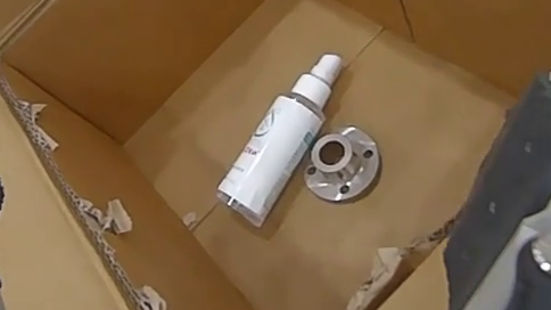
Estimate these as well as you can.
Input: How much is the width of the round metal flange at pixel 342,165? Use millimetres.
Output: 50 mm.
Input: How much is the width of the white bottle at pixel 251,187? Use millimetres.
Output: 39 mm.
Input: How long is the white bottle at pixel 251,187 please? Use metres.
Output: 0.136 m.
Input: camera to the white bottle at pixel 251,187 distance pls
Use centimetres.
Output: 37.4 cm.
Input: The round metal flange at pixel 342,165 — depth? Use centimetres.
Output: 36.5 cm.
